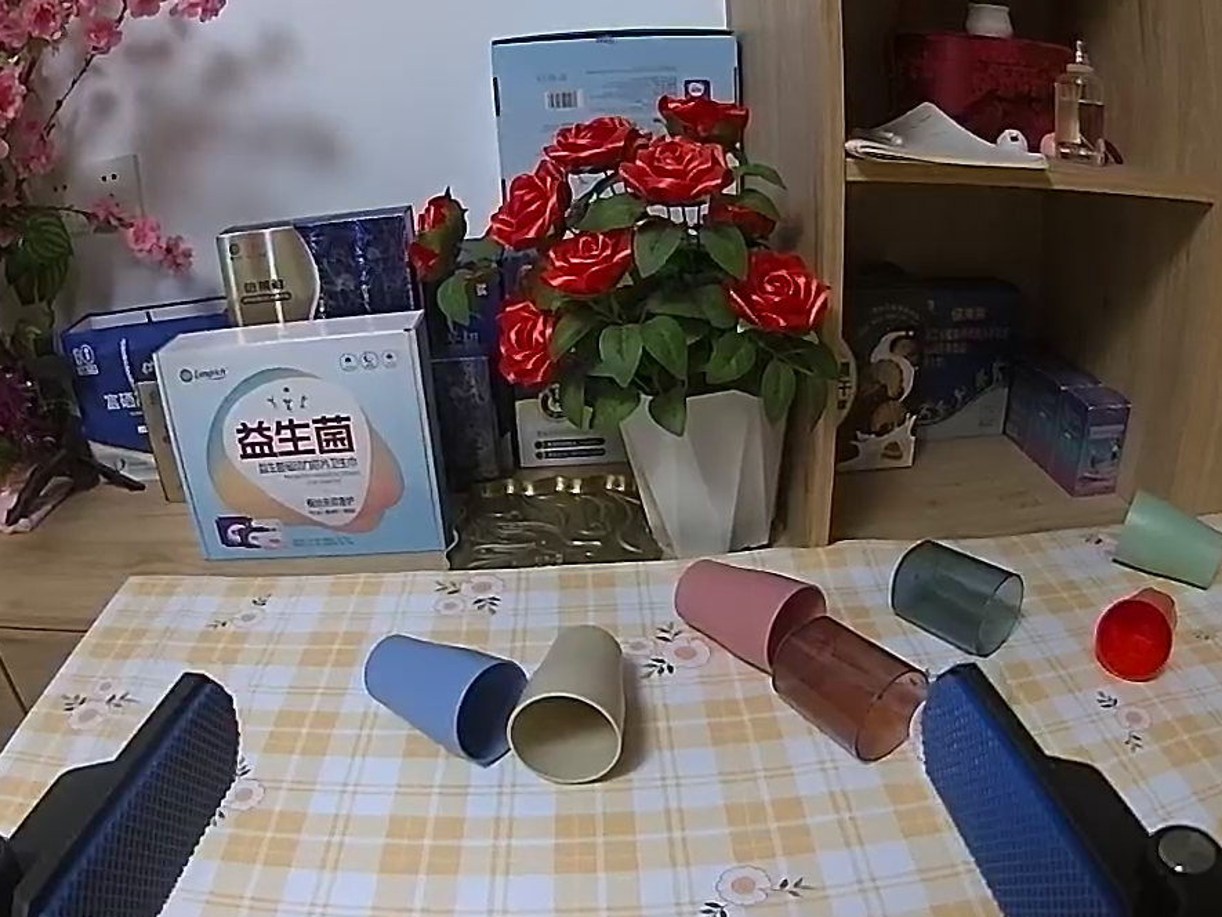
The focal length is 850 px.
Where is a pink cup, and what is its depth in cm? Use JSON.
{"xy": [736, 606], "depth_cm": 60.6}
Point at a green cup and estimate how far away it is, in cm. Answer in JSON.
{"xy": [1167, 544], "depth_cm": 63.6}
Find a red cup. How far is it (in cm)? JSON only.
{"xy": [1135, 631], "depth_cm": 54.8}
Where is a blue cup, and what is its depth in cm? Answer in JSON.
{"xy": [453, 693], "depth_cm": 51.3}
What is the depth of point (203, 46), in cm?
92.0
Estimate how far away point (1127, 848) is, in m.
0.069
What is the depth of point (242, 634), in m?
0.681
